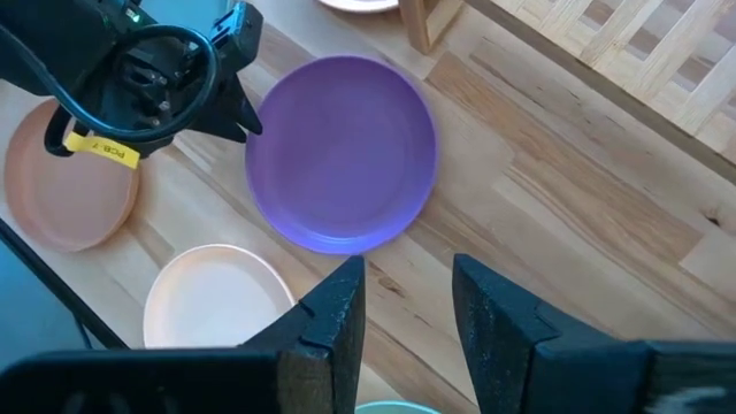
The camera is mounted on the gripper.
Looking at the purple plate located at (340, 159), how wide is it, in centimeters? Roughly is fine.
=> It's about 20 cm across.
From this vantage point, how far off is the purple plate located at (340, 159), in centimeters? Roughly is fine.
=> 39 cm from the camera.
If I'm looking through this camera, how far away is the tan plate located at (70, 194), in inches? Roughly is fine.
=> 18 in or so.
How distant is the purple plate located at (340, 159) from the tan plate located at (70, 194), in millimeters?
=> ~355 mm
